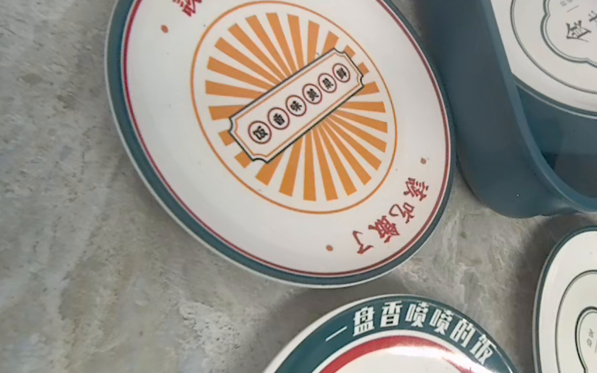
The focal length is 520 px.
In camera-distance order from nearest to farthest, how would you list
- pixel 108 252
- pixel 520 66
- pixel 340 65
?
pixel 108 252 → pixel 340 65 → pixel 520 66

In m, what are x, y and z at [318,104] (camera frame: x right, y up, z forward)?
(0.013, 0.041, 0.291)

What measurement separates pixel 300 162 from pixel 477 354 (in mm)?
135

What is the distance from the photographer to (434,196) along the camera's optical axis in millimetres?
289

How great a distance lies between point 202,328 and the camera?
0.771 ft

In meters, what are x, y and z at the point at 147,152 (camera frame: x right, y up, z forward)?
(-0.056, 0.013, 0.232)

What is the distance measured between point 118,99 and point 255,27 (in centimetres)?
8.8

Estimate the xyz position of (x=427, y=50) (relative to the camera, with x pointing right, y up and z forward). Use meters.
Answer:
(0.082, 0.081, 0.320)

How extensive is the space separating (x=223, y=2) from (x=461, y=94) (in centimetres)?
14.1

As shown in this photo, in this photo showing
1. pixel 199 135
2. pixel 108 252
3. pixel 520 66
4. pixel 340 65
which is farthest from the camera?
pixel 520 66

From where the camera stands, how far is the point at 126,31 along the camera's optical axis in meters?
0.24

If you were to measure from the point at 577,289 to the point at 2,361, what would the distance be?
308 mm

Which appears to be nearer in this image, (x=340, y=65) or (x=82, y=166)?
(x=82, y=166)

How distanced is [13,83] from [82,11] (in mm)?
42

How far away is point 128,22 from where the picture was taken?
0.800 feet

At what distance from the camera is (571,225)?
351 millimetres

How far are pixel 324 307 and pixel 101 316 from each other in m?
0.09

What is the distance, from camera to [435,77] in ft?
1.04

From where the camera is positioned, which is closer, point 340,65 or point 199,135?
point 199,135

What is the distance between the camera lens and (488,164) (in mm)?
292

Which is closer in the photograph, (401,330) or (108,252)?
(108,252)

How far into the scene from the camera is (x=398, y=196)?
0.29m

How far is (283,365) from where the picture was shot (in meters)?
0.22
